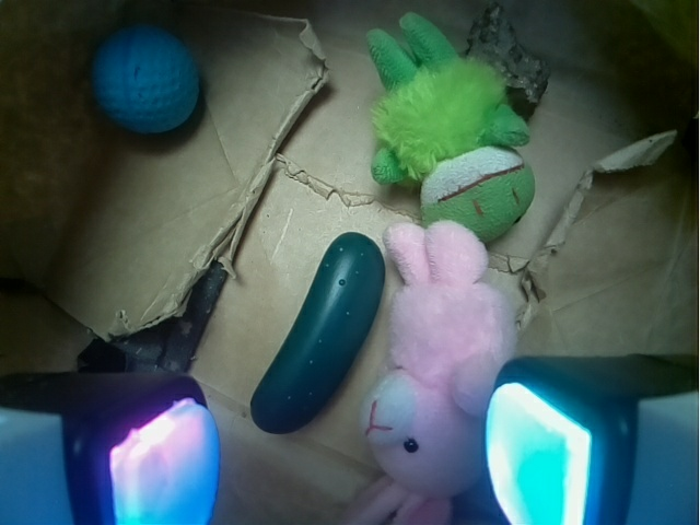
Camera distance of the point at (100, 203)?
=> 6.3 inches
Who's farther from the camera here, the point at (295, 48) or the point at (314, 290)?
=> The point at (295, 48)
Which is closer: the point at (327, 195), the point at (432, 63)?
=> The point at (432, 63)
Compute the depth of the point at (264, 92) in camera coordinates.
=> 6.0 inches
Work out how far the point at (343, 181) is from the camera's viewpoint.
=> 5.6 inches
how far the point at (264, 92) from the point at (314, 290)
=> 3.6 inches
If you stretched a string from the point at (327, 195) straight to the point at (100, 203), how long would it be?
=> 4.2 inches
